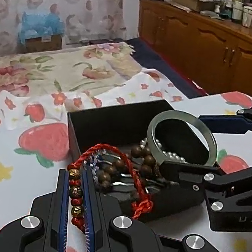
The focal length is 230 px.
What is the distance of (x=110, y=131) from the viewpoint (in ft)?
0.939

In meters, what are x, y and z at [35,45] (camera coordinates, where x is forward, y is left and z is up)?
(1.641, 0.679, 0.626)

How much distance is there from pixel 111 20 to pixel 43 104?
152.4cm

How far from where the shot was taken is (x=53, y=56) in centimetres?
120.4

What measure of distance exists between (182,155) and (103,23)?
1.991 meters

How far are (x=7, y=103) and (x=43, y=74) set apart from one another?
0.323 m

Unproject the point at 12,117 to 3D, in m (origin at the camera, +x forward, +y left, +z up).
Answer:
(0.720, 0.377, 0.026)

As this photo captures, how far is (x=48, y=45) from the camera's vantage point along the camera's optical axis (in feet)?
5.498

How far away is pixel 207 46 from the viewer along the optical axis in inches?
60.19

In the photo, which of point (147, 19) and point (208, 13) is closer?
point (208, 13)

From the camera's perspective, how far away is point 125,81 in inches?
41.37

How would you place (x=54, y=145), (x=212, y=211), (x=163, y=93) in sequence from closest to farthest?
(x=212, y=211)
(x=54, y=145)
(x=163, y=93)

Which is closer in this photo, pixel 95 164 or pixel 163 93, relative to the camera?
pixel 95 164

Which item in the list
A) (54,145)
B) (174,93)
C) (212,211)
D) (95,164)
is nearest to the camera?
(212,211)

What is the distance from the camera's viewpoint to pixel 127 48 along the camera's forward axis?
139.3cm

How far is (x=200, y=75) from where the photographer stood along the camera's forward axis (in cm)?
166.6

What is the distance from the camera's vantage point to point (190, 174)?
6.52 inches

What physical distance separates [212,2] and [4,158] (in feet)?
5.846

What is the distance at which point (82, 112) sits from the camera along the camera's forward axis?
0.261 m

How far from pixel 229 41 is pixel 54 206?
1563mm

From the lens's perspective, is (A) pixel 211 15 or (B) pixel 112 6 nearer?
(A) pixel 211 15

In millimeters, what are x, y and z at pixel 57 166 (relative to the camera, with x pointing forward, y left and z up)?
(265, 79, -48)
